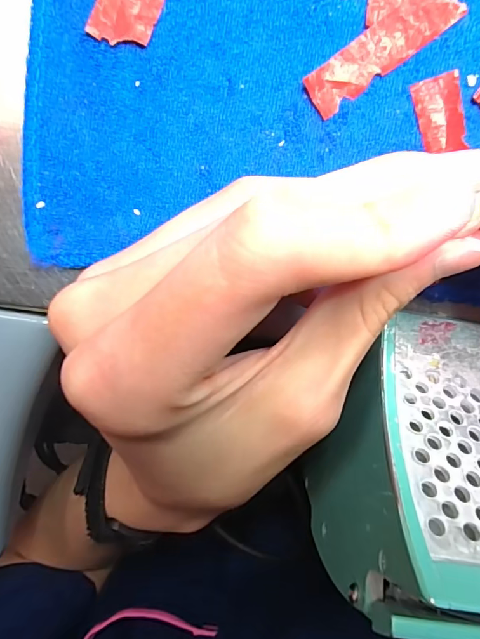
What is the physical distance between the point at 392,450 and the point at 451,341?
0.05 m

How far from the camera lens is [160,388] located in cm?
8.2

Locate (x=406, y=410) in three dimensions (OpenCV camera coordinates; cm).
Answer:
(5.6, 3.0, 14.2)

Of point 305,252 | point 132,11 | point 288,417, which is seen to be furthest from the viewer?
point 132,11

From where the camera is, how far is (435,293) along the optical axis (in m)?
0.15

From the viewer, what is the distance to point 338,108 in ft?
0.46

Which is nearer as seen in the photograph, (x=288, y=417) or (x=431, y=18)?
(x=288, y=417)

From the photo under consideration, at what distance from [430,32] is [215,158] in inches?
3.34

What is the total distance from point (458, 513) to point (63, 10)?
0.20 metres

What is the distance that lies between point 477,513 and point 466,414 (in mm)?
33

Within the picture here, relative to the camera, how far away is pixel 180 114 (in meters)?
0.14

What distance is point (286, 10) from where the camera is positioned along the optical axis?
13.5 centimetres

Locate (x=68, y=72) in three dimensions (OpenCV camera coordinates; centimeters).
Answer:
(-5.9, -8.5, 13.9)

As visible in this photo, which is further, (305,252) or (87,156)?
(87,156)

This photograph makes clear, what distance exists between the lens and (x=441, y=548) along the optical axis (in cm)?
11.4

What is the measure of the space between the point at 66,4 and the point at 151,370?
13.4cm

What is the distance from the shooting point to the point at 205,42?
5.42 inches

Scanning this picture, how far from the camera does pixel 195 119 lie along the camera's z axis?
0.14 meters

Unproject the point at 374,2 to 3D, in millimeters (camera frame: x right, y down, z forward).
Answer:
(45, -107, 133)

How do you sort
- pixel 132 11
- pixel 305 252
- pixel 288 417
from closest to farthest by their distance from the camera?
pixel 305 252, pixel 288 417, pixel 132 11

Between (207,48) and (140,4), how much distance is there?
0.084ft

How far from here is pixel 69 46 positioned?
138 mm
